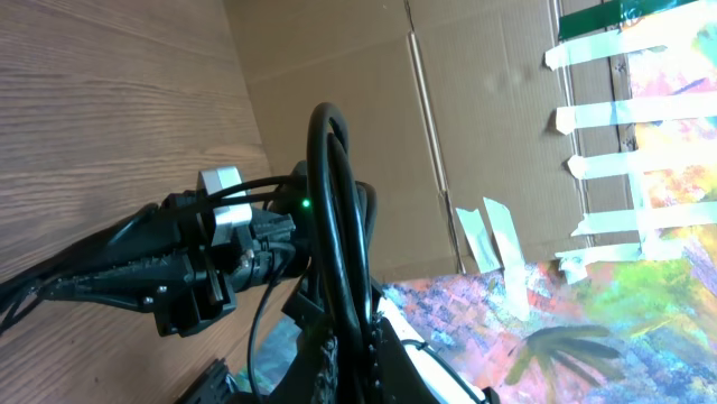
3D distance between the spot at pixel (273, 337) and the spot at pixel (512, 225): 27 inches.
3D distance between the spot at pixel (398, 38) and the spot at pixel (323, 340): 34 inches.
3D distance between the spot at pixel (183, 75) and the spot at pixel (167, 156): 7 inches.
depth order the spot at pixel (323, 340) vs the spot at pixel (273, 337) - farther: The spot at pixel (273, 337).
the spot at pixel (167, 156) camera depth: 25 inches.
